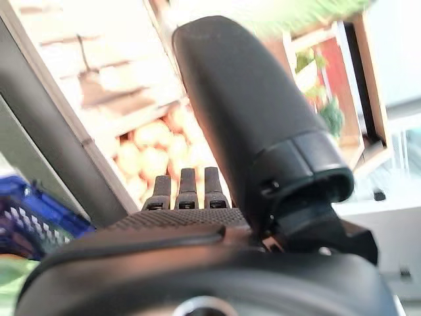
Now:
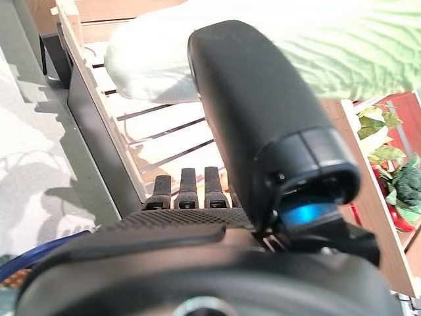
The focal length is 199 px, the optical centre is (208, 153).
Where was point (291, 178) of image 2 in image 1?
on the gripper
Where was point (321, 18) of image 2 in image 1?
out of view
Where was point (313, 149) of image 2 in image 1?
moved
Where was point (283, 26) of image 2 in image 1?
out of view
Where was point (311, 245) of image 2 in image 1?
on the gripper
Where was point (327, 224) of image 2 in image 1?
on the gripper
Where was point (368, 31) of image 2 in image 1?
out of view
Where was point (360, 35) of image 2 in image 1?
out of view
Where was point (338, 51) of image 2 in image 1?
out of view
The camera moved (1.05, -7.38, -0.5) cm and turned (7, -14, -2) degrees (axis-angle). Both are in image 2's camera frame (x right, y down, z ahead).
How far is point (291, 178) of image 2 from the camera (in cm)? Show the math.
Match in image 1: it moves with the camera, so can't triangulate
Estimated depth ≈ 5.1 cm
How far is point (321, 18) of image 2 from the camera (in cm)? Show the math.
Match in image 1: out of view, so can't triangulate
Estimated depth ≈ 10.9 cm
